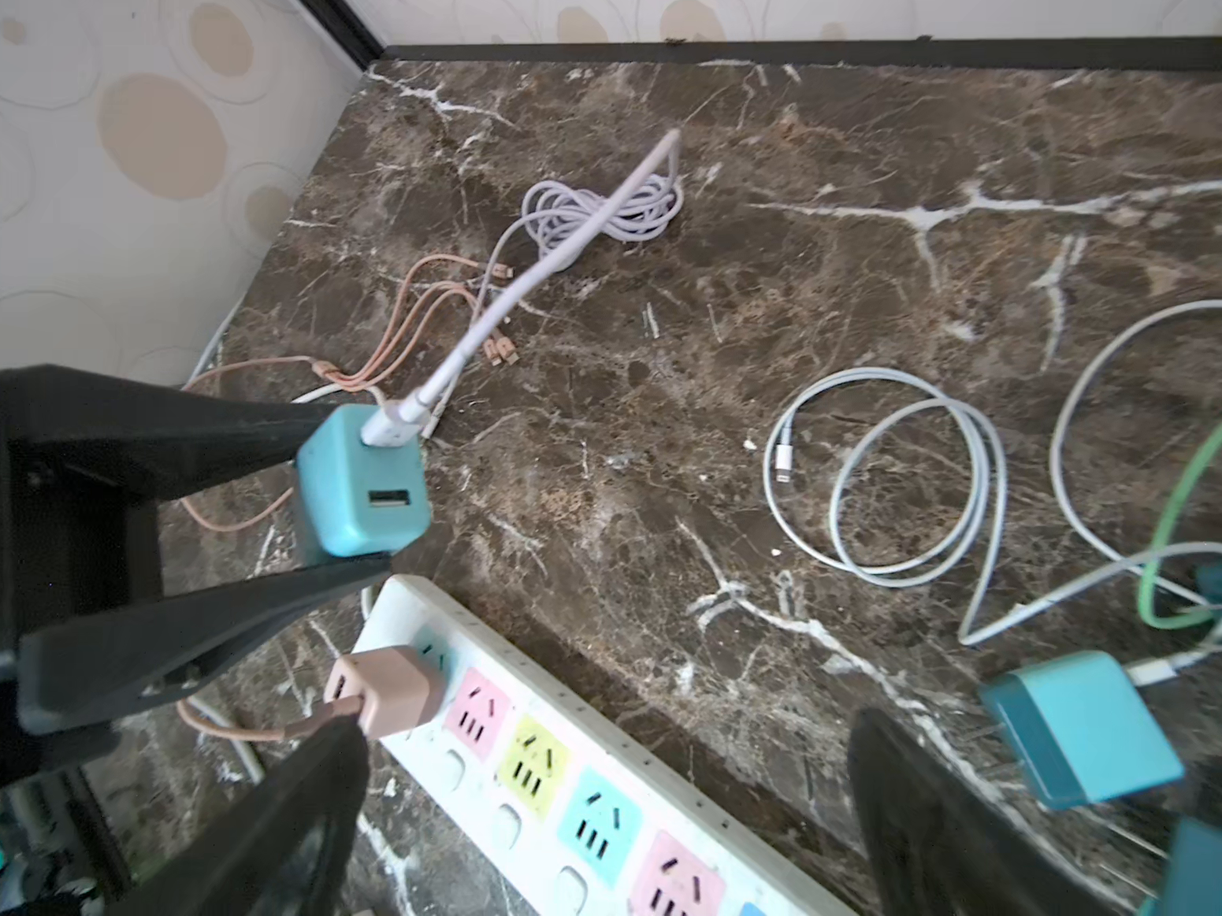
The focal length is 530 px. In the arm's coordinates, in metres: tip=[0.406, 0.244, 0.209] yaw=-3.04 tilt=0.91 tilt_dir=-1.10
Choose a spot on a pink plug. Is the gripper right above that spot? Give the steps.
Pink plug: at (384, 690)
Going straight down, the gripper lands at: (768, 683)
Error right in the picture ≈ -0.177 m
Error up in the picture ≈ -0.002 m
Picture right, in the arm's axes = (cos(yaw), sin(yaw)) = (cos(-3.04), sin(-3.04)) = (-0.995, -0.101)
Picture up, in the arm's axes = (-sin(yaw), cos(yaw)) = (0.101, -0.995)
Move = error right * picture right + error up * picture up = -0.177 * (-0.995, -0.101) + (-0.002) * (0.101, -0.995) = (0.176, 0.020) m
New position = tip + move = (0.406, 0.244) + (0.176, 0.020) = (0.582, 0.264) m
Distance to move = sqrt(0.176^2 + 0.020^2) = 0.177 m
Lined up (within 0.02 m)? 0.177 >= 0.02, so no
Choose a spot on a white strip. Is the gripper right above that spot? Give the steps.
White strip: at (425, 625)
Going straight down, the gripper lands at: (768, 683)
Error right in the picture ≈ -0.192 m
Error up in the picture ≈ 0.029 m
Picture right, in the arm's axes = (cos(yaw), sin(yaw)) = (cos(-3.04), sin(-3.04)) = (-0.995, -0.101)
Picture up, in the arm's axes = (-sin(yaw), cos(yaw)) = (0.101, -0.995)
Move = error right * picture right + error up * picture up = -0.192 * (-0.995, -0.101) + 0.029 * (0.101, -0.995) = (0.194, -0.009) m
New position = tip + move = (0.406, 0.244) + (0.194, -0.009) = (0.600, 0.235) m
Distance to move = sqrt(0.194^2 + (-0.009)^2) = 0.194 m
Lined up (within 0.02 m)? 0.194 >= 0.02, so no
